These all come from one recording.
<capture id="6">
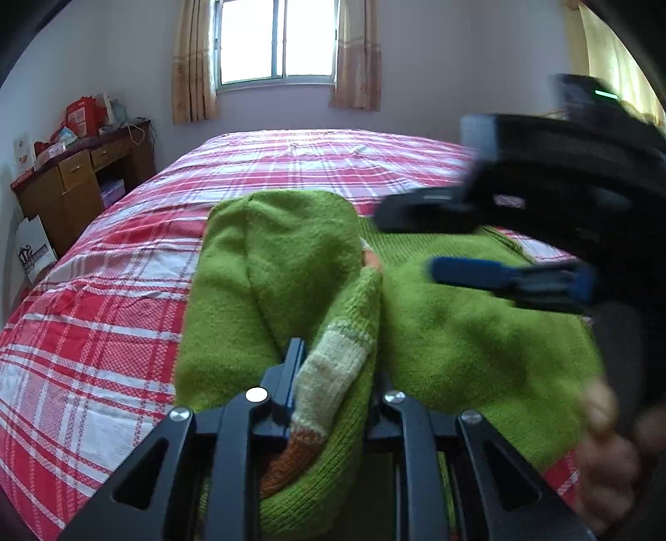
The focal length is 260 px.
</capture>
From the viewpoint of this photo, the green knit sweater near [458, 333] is 13 centimeters away.
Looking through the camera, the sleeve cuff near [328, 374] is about 8 centimeters away.
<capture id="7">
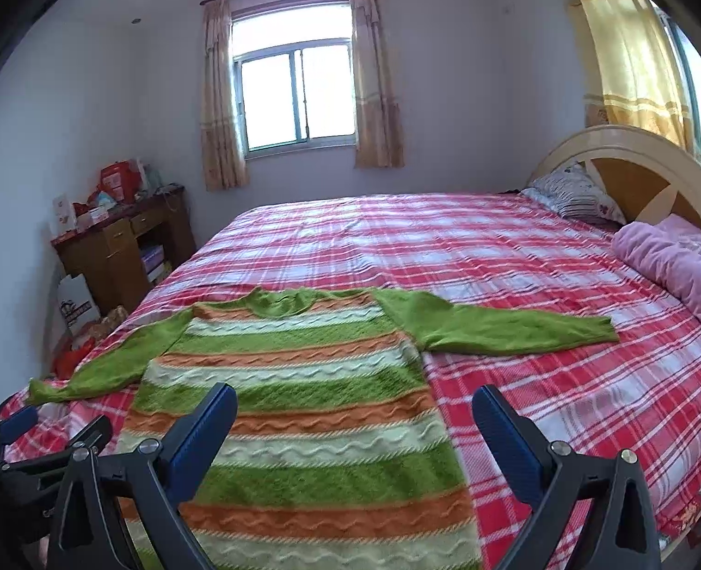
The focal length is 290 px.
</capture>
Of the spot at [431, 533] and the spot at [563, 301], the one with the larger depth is the spot at [563, 301].
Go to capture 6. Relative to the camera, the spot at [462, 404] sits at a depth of 10 centimeters.
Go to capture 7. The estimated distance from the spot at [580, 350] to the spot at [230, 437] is 49 centimeters.
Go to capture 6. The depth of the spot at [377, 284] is 12 centimeters.
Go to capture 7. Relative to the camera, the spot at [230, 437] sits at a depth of 26 centimeters.
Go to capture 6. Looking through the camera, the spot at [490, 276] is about 12 centimeters away.
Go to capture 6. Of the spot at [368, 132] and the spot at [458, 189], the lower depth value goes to the spot at [458, 189].
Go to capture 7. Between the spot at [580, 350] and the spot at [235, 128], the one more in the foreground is the spot at [580, 350].
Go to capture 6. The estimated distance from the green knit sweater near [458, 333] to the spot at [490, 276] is 4 centimeters.
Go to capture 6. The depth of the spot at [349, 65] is 132 centimeters.
